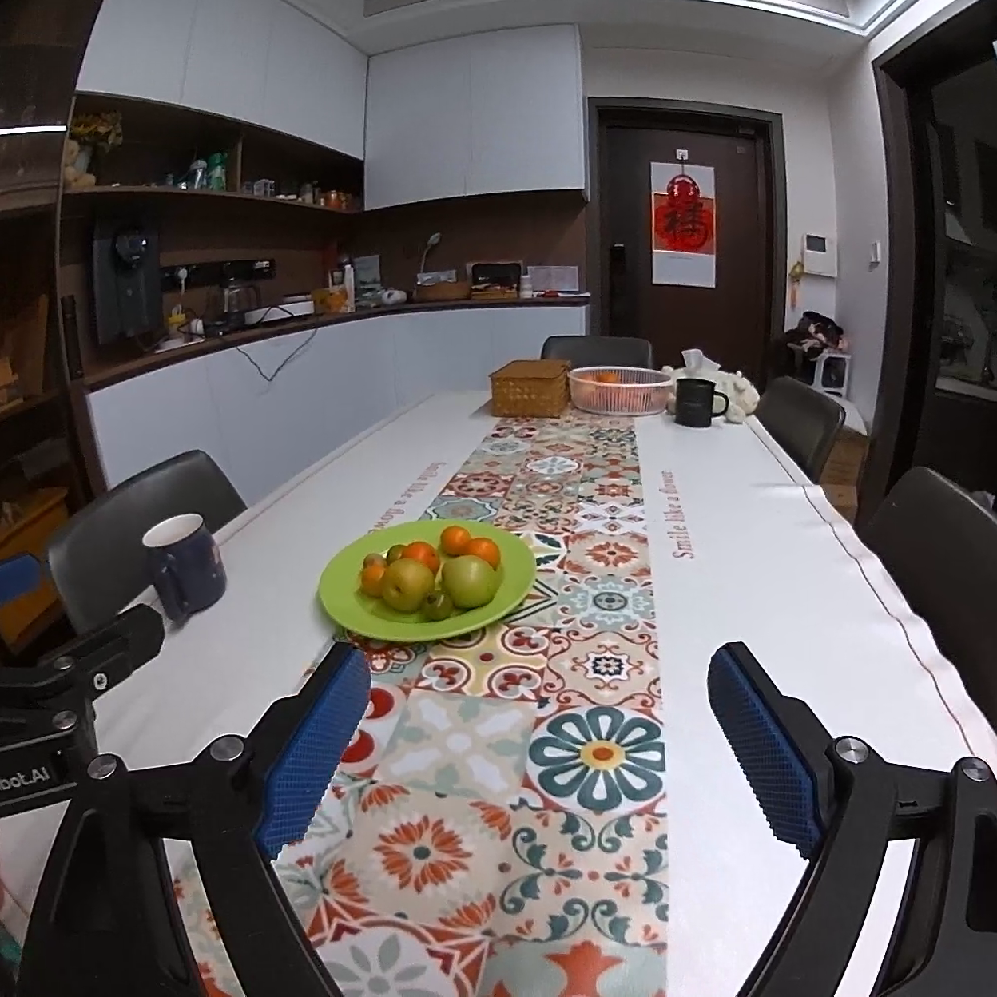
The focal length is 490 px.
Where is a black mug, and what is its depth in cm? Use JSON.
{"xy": [183, 558], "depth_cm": 40.6}
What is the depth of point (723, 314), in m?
2.289
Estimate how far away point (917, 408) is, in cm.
153.3
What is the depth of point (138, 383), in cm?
83.1
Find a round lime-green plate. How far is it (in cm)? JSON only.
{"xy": [347, 605], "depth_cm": 43.4}
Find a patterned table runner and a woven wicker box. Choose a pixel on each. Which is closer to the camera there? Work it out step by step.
Patterned table runner: pixel (481, 847), depth ≈ 23.8 cm
Woven wicker box: pixel (525, 385), depth ≈ 105.9 cm
Depths: 23.8 < 105.9
Closer: patterned table runner
